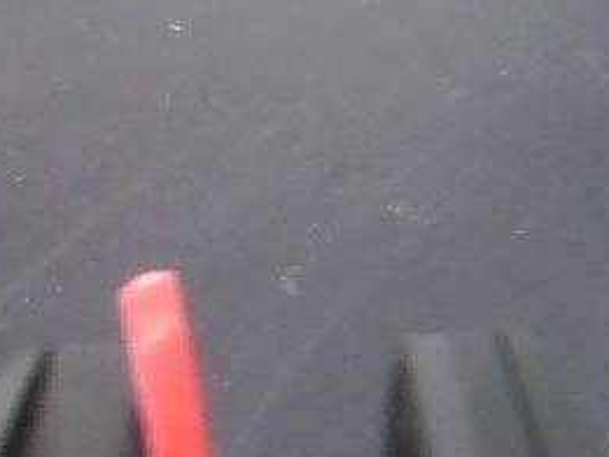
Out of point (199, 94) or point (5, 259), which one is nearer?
point (5, 259)

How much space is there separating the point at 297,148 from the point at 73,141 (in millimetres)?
60

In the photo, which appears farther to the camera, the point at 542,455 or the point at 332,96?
the point at 332,96

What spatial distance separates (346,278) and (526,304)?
0.04 m

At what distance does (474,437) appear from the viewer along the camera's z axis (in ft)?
0.31

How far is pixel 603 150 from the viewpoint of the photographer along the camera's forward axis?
0.33m

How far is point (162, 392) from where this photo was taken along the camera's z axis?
0.326 ft

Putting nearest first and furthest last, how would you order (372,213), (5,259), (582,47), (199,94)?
1. (5,259)
2. (372,213)
3. (199,94)
4. (582,47)

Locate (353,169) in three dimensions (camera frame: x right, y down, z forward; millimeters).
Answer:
(13, -16, 310)

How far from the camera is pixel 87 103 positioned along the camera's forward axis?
0.31 metres

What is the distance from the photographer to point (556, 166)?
1.064 feet

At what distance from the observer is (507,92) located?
345 millimetres

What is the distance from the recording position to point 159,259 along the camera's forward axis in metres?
0.28

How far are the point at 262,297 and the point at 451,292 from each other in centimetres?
4.7

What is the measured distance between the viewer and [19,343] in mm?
252

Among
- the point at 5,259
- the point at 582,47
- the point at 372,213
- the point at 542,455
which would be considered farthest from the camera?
the point at 582,47

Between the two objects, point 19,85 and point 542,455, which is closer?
point 542,455

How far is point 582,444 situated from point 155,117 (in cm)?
23.1

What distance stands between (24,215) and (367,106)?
105 millimetres

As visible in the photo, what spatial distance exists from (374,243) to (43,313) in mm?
84

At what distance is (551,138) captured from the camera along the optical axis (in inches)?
13.10

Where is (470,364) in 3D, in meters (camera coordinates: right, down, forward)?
(0.015, 0.012, 0.104)

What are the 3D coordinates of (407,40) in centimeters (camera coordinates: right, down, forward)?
(3.2, -5.9, 35.7)
